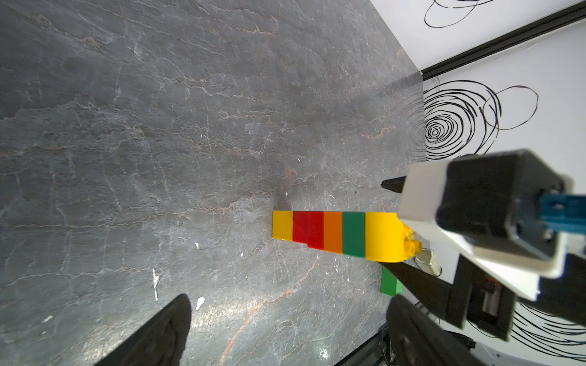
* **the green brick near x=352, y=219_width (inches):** 0.7
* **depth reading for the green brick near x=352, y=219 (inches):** 6.1
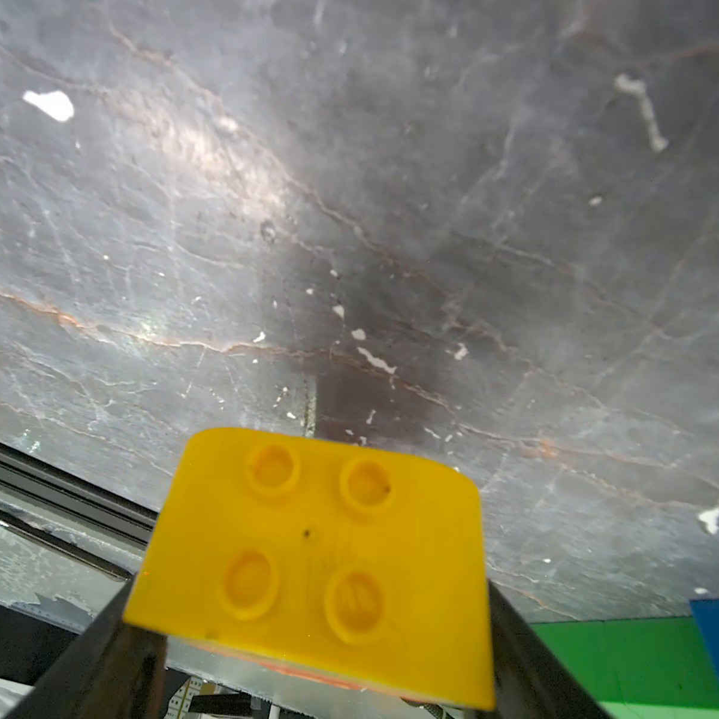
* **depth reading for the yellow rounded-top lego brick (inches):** 2.5
